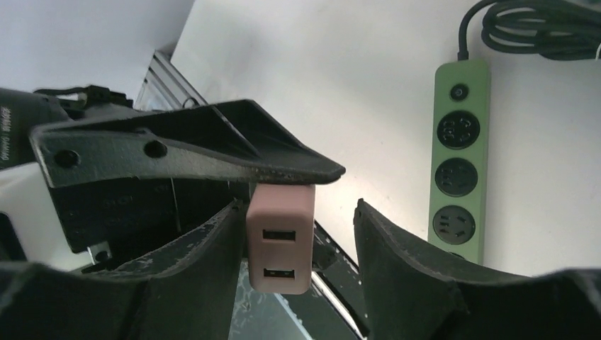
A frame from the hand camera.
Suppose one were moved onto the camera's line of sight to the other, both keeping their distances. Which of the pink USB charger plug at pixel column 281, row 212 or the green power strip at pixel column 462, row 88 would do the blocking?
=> the pink USB charger plug
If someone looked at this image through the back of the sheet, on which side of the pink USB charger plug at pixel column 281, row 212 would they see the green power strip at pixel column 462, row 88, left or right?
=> left
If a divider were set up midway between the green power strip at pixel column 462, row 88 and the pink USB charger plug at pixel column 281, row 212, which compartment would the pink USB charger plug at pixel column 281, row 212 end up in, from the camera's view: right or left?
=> left
